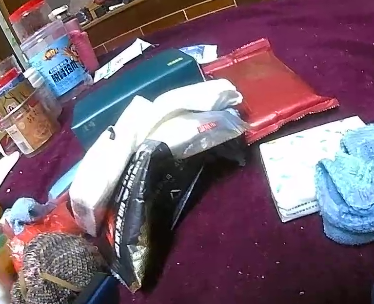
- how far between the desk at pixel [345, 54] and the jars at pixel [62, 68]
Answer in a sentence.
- Between the desk at pixel [345, 54] and the jars at pixel [62, 68], the distance is 49.3 cm.
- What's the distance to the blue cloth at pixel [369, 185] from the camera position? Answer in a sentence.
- In this image, the depth of the blue cloth at pixel [369, 185] is roughly 10.8 cm.
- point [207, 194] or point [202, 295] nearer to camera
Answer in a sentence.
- Between point [202, 295] and point [207, 194], the nearer to the camera turns out to be point [202, 295].
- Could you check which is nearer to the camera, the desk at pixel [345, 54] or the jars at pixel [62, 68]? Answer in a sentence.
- Of the jars at pixel [62, 68] and the desk at pixel [345, 54], the one nearer the lens is the desk.
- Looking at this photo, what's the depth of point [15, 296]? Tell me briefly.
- Point [15, 296] is at a depth of 15.6 cm.
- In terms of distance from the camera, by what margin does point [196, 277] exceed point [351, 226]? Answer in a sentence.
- Compared with point [351, 226], point [196, 277] is farther from the lens by 5.0 cm.
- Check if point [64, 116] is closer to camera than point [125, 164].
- no
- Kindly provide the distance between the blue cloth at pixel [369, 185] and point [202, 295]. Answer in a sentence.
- A straight line from the blue cloth at pixel [369, 185] to point [202, 295] would be 10.5 cm long.
